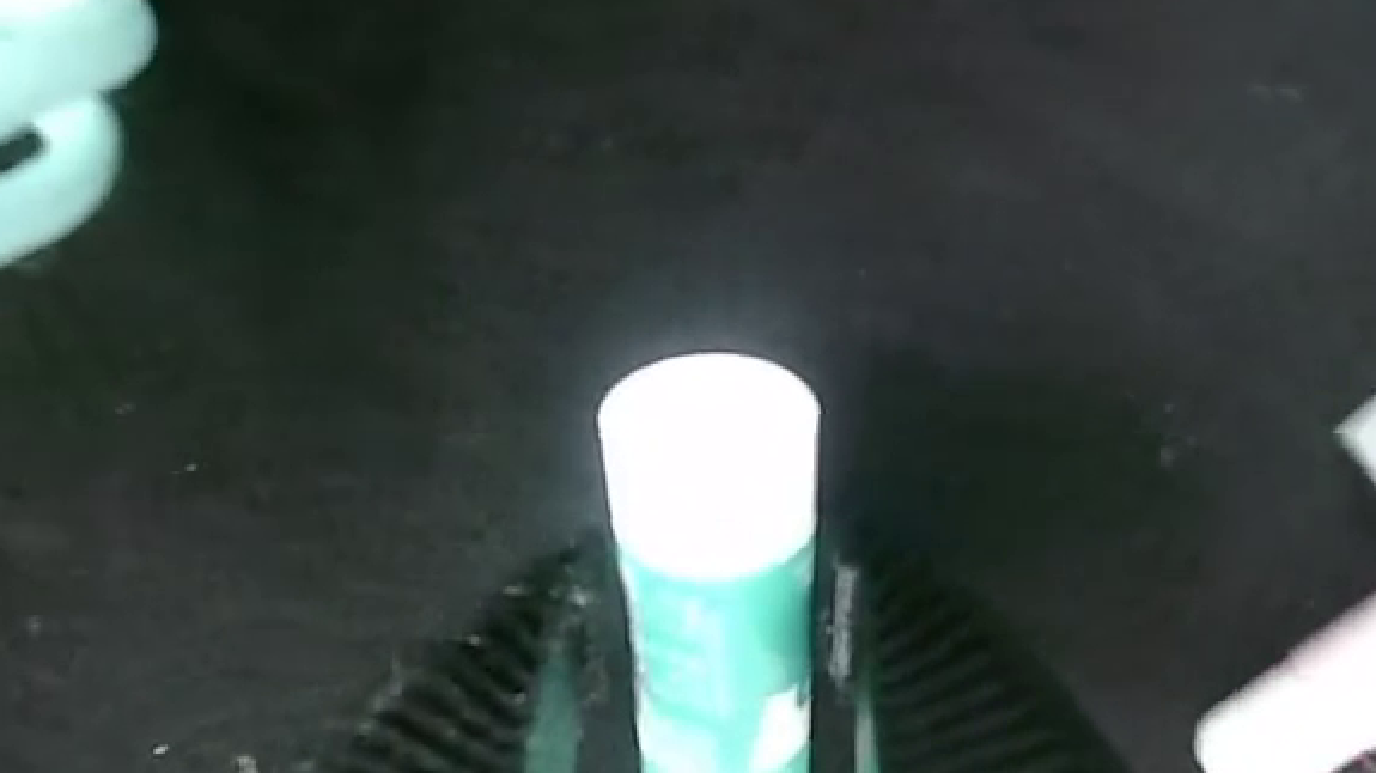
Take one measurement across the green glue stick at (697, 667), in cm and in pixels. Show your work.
Physical size: about 1.9 cm
Endpoints: (635, 667), (810, 667)
Size in pixels = 810 - 635 = 175 px
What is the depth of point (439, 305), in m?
0.115
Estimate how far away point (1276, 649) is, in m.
0.126
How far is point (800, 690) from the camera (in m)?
0.122
